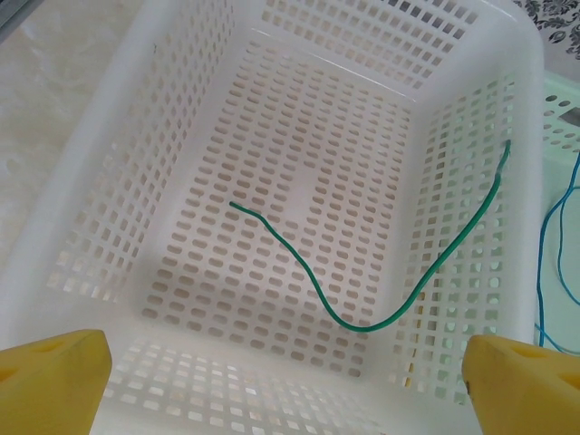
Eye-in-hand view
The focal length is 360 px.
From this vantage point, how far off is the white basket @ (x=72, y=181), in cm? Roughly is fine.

16 cm.

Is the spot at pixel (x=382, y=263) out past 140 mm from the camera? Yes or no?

Yes.

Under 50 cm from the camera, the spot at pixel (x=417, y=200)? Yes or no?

Yes.

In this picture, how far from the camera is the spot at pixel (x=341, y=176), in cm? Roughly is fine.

31 cm.

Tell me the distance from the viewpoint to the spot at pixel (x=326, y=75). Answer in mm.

336 mm.

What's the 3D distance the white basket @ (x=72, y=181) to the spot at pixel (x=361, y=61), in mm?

275 mm.

